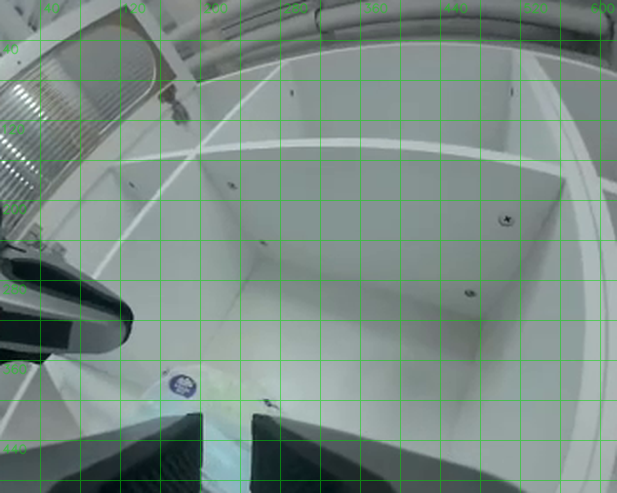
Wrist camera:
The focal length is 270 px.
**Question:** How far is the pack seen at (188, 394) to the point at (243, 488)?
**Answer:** 87mm

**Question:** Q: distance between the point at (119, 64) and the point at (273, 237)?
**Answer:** 509mm

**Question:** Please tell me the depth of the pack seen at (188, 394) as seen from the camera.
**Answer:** 182mm

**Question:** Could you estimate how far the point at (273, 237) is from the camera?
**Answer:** 436mm

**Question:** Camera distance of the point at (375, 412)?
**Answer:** 315mm

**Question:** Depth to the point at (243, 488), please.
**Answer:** 133mm

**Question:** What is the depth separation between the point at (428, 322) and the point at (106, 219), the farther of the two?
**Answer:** 82mm

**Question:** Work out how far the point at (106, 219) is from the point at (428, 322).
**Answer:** 617mm

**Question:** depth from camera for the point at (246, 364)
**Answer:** 385mm

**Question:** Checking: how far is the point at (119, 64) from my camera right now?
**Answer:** 433mm

